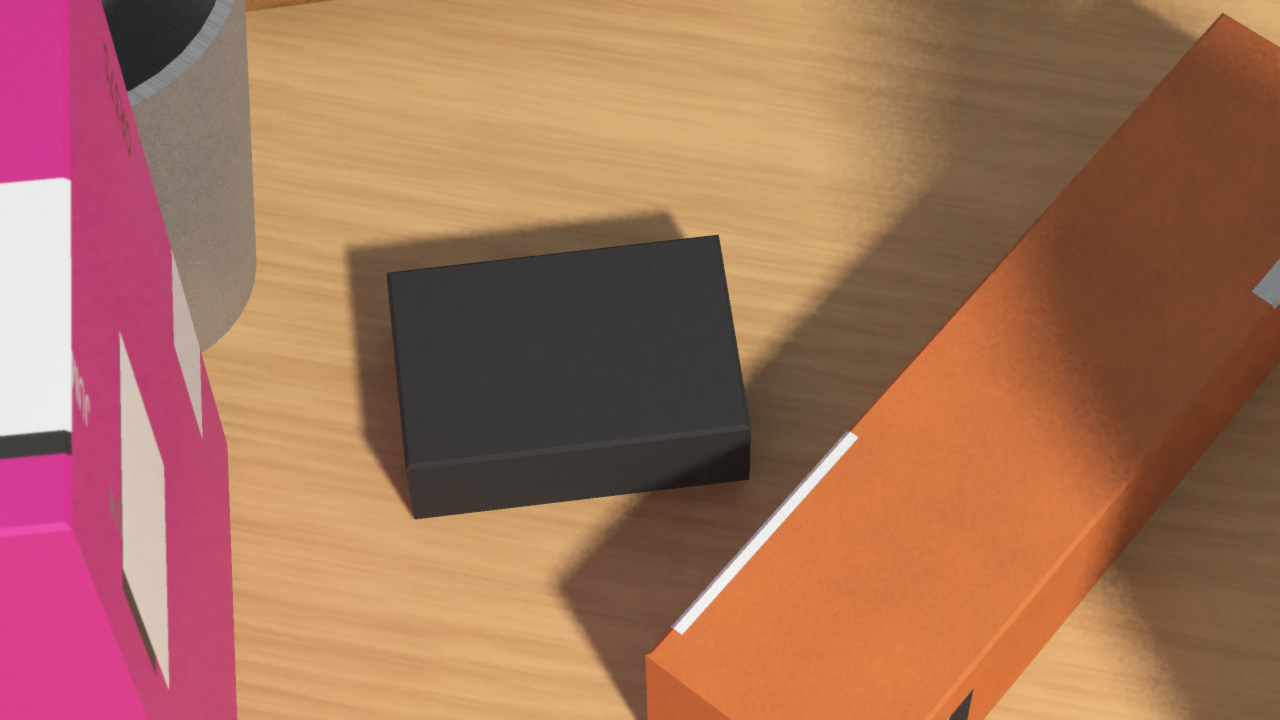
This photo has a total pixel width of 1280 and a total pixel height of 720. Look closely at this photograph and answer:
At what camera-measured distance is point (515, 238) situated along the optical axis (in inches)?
23.17

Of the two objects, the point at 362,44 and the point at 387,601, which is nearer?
the point at 387,601

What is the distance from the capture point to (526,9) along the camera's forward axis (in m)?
0.62

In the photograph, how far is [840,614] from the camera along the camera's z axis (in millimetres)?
505

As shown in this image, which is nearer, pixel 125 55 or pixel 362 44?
pixel 125 55

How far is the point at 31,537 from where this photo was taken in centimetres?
37.0

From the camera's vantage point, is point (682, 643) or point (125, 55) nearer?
point (682, 643)

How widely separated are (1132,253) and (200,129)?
0.17 m

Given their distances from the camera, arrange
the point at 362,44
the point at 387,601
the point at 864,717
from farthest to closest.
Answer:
the point at 362,44, the point at 387,601, the point at 864,717

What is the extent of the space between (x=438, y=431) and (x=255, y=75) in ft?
0.35

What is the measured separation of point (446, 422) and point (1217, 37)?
0.16 meters

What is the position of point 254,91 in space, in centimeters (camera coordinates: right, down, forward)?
(-7.9, -5.5, 60.7)

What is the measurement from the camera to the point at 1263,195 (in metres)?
0.55

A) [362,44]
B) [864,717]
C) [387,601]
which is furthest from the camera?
[362,44]

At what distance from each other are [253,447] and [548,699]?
0.08 meters

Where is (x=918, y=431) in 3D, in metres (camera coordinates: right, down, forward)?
(0.049, 0.013, 0.522)

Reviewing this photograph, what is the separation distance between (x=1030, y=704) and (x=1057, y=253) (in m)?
0.08

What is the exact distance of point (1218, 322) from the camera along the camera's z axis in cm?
53.3

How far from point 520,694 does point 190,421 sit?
0.08m

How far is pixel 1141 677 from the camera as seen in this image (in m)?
0.54

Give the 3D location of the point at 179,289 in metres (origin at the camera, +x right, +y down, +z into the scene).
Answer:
(-0.079, -0.012, 0.510)

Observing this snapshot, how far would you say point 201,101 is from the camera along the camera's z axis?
503mm

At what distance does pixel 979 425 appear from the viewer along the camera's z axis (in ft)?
1.72
